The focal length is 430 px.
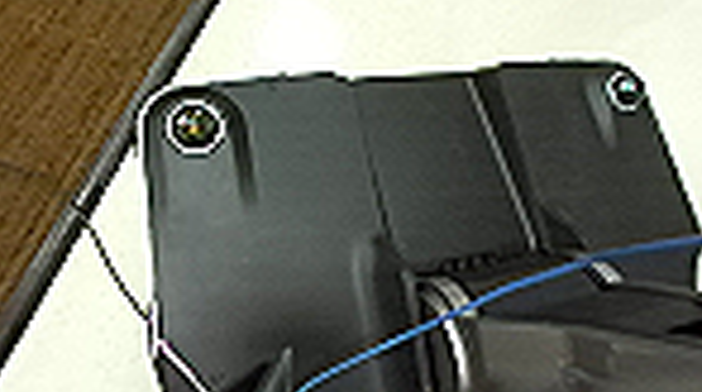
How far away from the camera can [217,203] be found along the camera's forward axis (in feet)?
1.333

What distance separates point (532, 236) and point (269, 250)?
0.277 metres

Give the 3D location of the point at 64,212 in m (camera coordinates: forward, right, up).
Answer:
(0.627, -0.413, -0.024)

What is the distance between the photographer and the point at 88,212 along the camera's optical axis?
0.637 m

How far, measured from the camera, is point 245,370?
37.3cm

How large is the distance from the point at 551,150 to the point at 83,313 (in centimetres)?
64.4

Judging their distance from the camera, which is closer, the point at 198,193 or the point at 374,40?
the point at 198,193

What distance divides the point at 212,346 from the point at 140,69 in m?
0.502

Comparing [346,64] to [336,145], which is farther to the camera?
[346,64]

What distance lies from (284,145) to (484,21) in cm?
65.5

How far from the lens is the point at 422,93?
0.505 meters

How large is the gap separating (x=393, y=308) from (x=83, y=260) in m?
0.476

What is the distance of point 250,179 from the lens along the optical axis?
0.419 meters

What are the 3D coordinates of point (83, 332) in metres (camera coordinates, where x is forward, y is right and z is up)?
(0.596, -0.365, -0.186)

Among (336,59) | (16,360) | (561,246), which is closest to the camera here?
(561,246)

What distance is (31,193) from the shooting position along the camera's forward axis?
2.049 feet

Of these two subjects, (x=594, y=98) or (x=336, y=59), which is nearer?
(x=594, y=98)

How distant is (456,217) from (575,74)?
273 mm

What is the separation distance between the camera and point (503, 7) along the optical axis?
35.90 inches

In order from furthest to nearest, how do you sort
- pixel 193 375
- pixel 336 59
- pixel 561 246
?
1. pixel 336 59
2. pixel 561 246
3. pixel 193 375

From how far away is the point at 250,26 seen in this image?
0.753 meters

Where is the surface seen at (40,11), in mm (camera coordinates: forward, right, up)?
(659, -476, 282)

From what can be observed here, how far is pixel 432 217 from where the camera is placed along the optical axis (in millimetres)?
441
